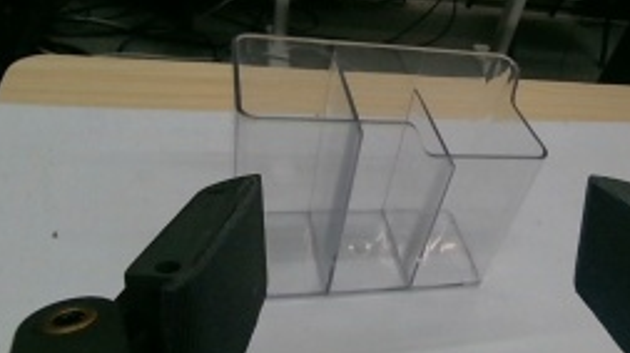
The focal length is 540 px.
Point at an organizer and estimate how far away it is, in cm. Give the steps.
Pixel: (389, 145)
Edge pixels: (235, 165), (539, 165)
Apparent size = 539 - 235 = 304 px
Physical size ≈ 12.3 cm
Distance from the camera = focal length * physical size / apparent size = 540 * 12.3 / 304 = 21.8 cm
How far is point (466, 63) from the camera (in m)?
0.249
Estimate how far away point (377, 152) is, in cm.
20.7
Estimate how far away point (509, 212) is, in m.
0.246
